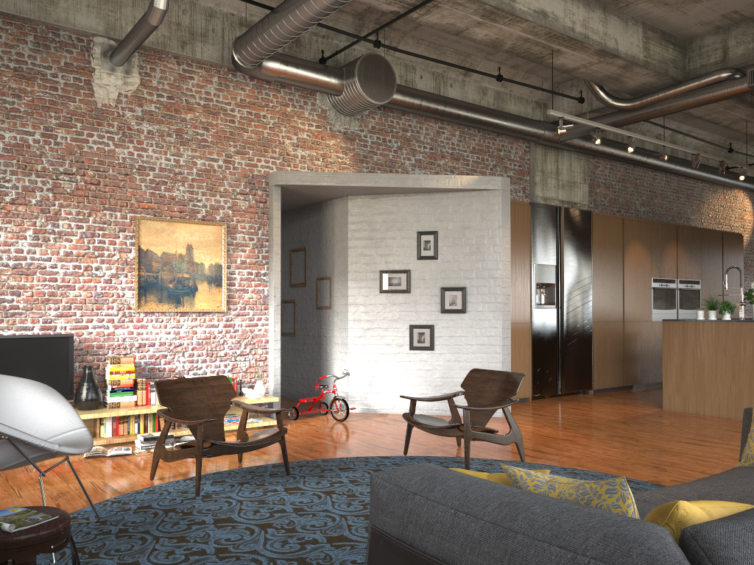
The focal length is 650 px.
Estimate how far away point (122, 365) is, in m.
3.487
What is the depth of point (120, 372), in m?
3.482
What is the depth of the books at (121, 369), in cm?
349.0
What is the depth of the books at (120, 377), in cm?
349.3
